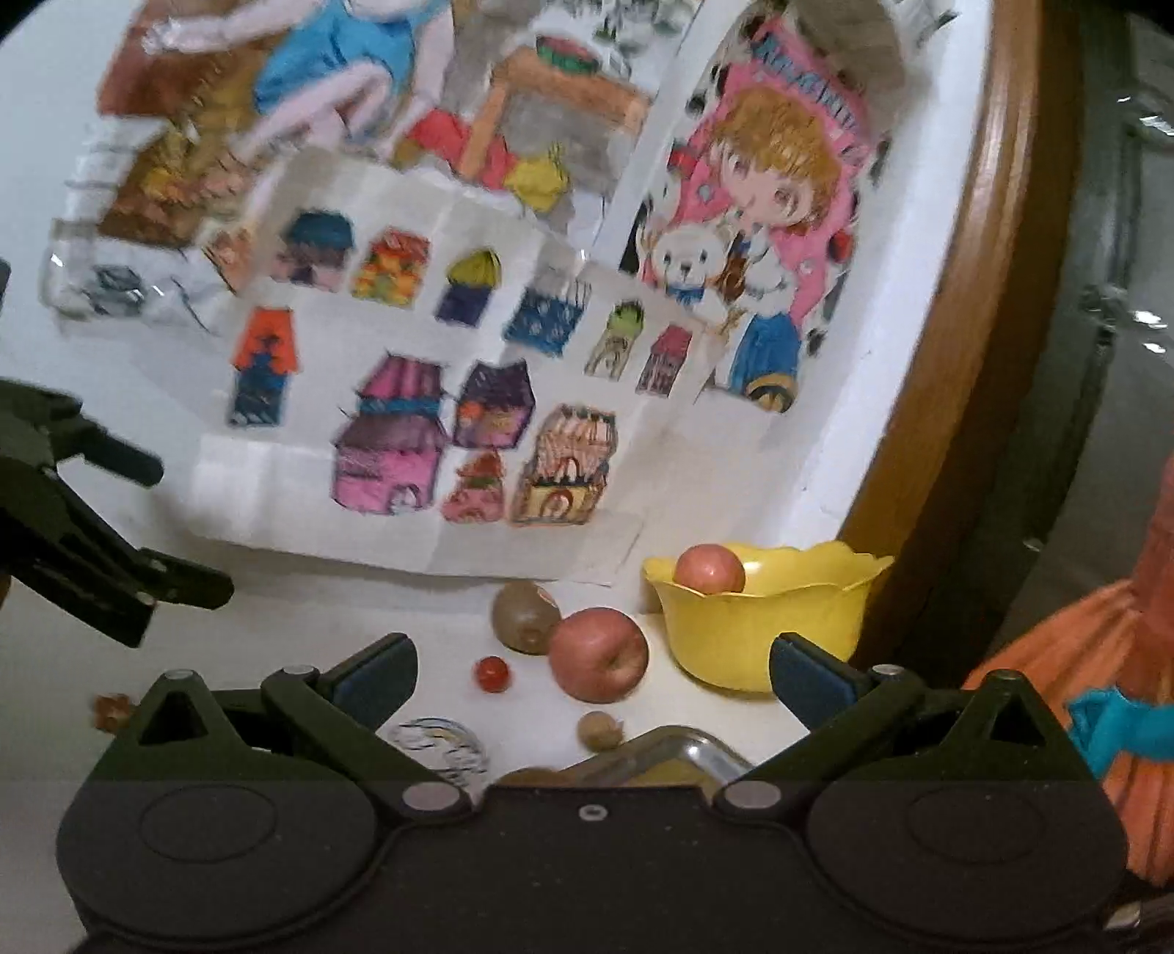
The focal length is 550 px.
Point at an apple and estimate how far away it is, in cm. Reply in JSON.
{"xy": [596, 654], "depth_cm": 36.6}
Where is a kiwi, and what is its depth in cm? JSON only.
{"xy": [523, 617], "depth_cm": 40.3}
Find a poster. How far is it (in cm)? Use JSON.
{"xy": [438, 392], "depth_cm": 35.7}
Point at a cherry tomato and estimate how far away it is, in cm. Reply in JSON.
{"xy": [491, 674], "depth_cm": 35.5}
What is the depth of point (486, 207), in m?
0.31
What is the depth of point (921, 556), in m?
0.55
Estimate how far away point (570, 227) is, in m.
0.35
